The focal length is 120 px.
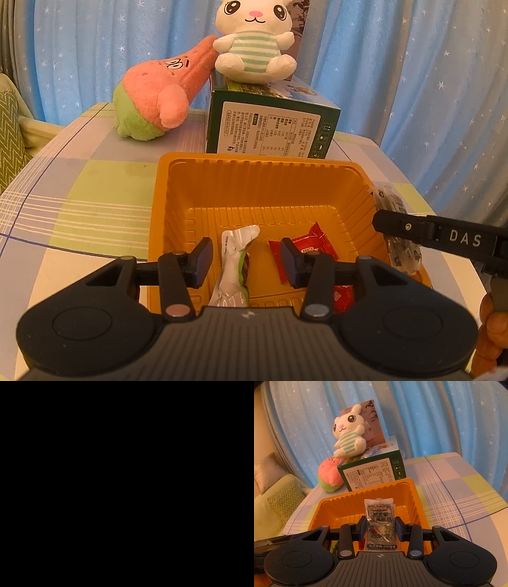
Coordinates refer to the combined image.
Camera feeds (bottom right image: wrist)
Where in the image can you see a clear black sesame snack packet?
(379, 523)

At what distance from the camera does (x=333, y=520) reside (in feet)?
1.101

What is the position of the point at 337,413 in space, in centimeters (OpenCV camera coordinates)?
(-28.4, -51.1, 62.6)

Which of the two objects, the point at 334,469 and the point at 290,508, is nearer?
the point at 334,469

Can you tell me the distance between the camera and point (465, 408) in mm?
361

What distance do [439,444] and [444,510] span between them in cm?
45.4

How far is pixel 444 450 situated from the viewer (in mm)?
547

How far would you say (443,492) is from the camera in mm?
308

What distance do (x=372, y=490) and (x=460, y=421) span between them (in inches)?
21.60

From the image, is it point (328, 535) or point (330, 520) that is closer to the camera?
point (328, 535)

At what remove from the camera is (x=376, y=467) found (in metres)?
0.347

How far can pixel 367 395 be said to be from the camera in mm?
500

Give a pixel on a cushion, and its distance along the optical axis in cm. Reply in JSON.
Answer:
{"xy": [284, 498], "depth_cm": 88.5}

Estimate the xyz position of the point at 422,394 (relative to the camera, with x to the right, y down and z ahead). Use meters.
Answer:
(0.210, -0.491, 0.428)

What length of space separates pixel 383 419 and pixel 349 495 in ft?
1.358

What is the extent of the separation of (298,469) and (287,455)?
0.221m

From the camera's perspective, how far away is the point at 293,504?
95.2 cm

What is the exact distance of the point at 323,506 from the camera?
31.9cm

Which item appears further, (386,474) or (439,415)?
(439,415)
